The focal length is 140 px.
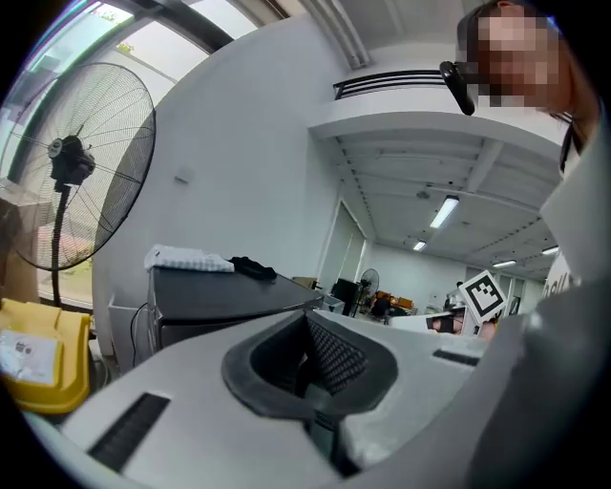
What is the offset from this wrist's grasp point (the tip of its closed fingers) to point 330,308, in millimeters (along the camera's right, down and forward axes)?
(303, 763, 1473)

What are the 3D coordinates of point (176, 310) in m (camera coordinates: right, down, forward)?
(-0.216, 0.121, 0.182)

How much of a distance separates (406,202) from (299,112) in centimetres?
264.1

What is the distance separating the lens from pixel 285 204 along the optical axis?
141.3 cm

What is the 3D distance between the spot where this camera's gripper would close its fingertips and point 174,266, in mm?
447

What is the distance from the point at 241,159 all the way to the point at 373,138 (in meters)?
1.64

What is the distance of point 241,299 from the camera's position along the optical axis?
329 millimetres

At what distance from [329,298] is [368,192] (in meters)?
2.23

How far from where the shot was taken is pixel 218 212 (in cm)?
90.0

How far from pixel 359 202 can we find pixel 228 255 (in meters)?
3.01

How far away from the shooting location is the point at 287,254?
159.1 cm

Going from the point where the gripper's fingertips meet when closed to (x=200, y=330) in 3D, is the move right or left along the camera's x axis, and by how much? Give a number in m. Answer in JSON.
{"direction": "left", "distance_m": 0.182}

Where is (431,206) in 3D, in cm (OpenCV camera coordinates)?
(257.9, -65.9, 232.9)

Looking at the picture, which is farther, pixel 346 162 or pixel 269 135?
pixel 346 162

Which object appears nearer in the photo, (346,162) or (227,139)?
(227,139)

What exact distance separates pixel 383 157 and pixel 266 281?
2.17 m

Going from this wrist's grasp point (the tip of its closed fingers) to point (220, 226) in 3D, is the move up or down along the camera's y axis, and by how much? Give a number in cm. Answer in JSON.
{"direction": "up", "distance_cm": 14.1}

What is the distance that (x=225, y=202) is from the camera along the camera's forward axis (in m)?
0.93

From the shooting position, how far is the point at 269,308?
33.2 centimetres

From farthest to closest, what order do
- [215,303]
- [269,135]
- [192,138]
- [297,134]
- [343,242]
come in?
[343,242], [297,134], [269,135], [192,138], [215,303]

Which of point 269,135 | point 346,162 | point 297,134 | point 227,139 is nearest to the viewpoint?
point 227,139

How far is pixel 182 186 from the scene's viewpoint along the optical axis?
26.82 inches

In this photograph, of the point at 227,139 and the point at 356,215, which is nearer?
the point at 227,139

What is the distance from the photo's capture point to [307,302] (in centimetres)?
48.3

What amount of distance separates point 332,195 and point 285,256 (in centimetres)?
124.9

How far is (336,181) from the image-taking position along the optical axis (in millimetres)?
2216

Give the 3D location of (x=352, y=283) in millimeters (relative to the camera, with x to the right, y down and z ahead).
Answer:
(905, 819, 2563)
